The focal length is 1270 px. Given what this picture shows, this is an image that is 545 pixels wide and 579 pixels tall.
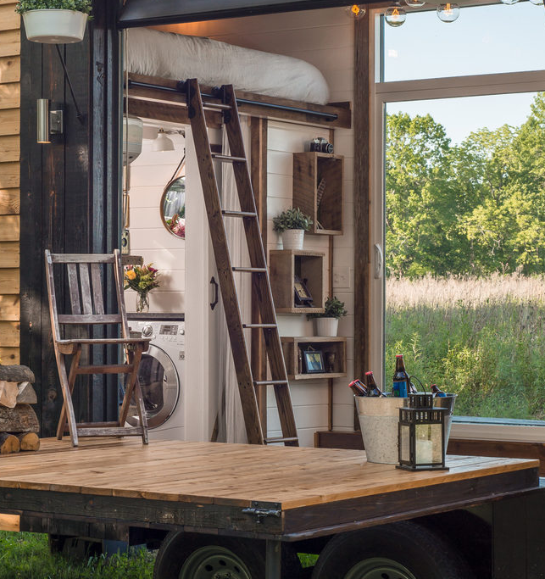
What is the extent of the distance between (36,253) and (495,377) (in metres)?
3.42

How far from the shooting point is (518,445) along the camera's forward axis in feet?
26.7

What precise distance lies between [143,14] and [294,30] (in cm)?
307

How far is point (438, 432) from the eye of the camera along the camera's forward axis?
4755 millimetres

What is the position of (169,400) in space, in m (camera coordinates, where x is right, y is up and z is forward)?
(-0.72, -0.78, 8.94)

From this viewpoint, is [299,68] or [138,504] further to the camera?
[299,68]

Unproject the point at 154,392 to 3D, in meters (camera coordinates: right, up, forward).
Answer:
(-0.84, -0.73, 9.06)

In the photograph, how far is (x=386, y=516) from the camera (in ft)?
14.3

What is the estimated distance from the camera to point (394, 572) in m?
4.60

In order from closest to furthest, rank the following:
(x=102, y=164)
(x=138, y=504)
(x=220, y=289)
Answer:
(x=138, y=504) < (x=102, y=164) < (x=220, y=289)

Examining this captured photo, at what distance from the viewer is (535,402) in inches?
327

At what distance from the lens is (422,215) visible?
881 centimetres

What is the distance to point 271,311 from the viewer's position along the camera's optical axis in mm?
7956

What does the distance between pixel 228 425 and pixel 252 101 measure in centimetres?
215

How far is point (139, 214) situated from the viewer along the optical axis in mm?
9610

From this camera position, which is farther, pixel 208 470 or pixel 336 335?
pixel 336 335

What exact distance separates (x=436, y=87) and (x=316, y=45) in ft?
3.37

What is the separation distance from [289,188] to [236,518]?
16.6 feet

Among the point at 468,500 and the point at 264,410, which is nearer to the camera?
the point at 468,500

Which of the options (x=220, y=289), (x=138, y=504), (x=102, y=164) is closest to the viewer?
(x=138, y=504)

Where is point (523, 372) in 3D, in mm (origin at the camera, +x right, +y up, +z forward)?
(1651, -546, 8399)

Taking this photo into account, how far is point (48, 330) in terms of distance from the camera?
21.3ft

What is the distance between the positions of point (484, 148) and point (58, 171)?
329cm
